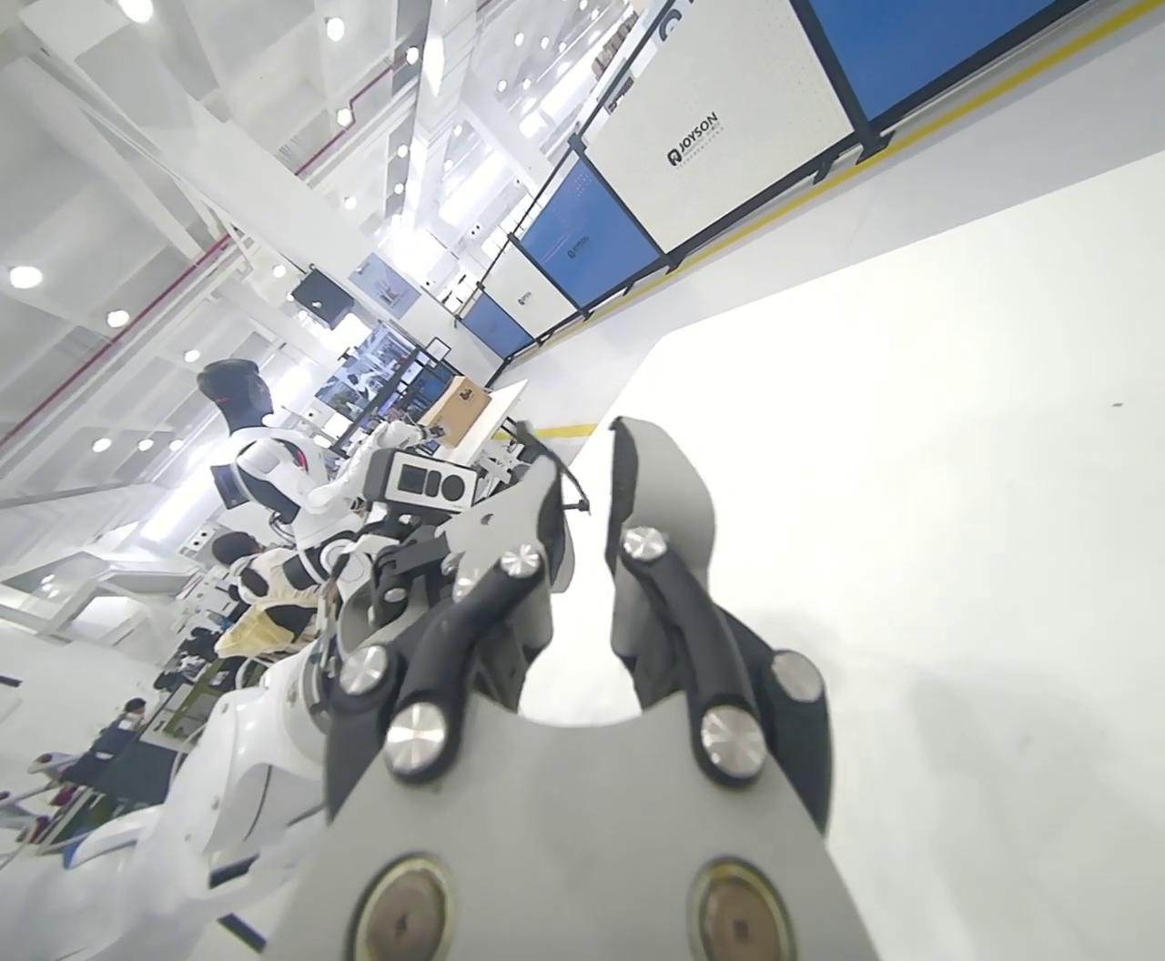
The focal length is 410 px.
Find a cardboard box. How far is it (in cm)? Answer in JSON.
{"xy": [462, 401], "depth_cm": 187.8}
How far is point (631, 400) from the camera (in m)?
0.684
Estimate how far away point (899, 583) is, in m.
0.236
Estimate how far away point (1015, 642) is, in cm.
18.8
